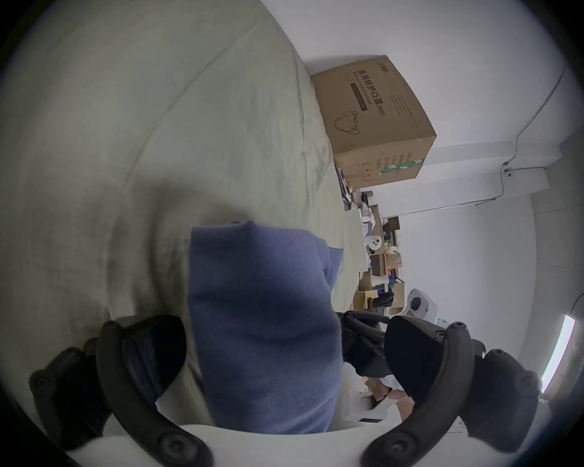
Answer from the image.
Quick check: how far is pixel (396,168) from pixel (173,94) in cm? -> about 108.1 cm
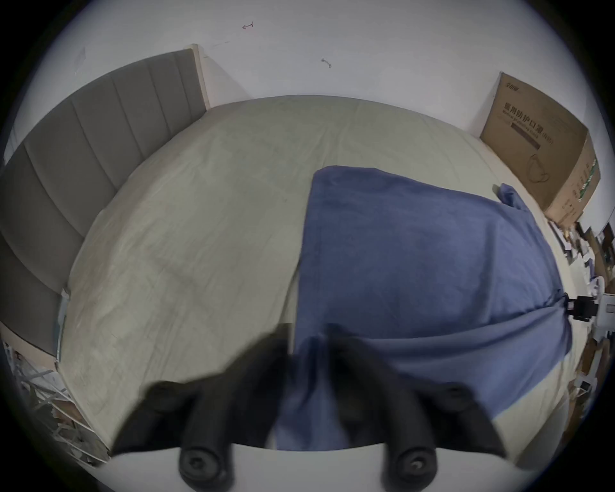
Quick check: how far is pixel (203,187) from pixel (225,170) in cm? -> about 5.1 cm
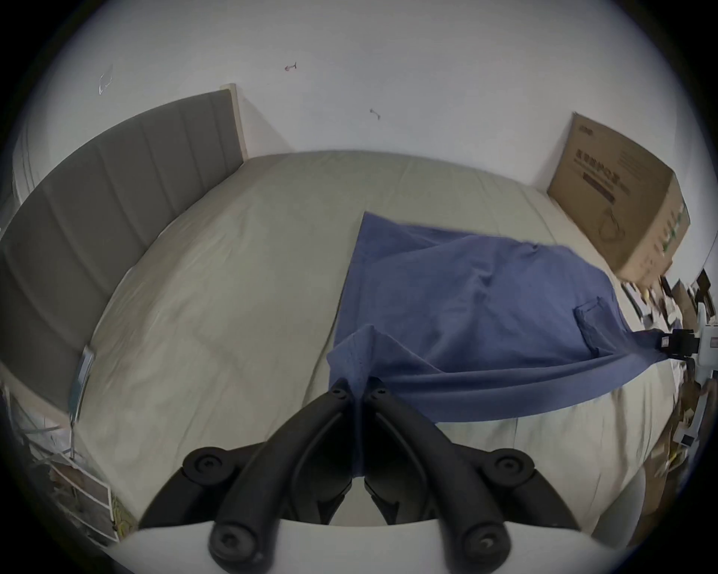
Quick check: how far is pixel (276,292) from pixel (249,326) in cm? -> about 6.3 cm
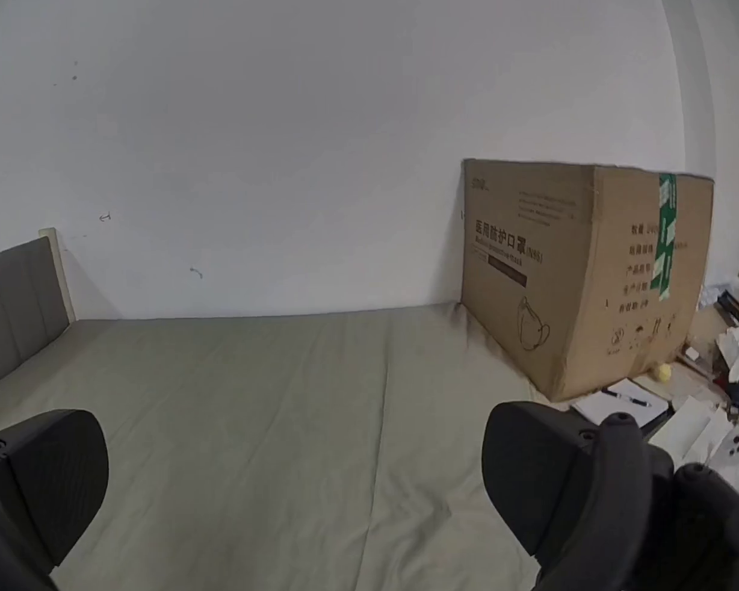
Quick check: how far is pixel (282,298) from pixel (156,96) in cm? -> about 82.7 cm
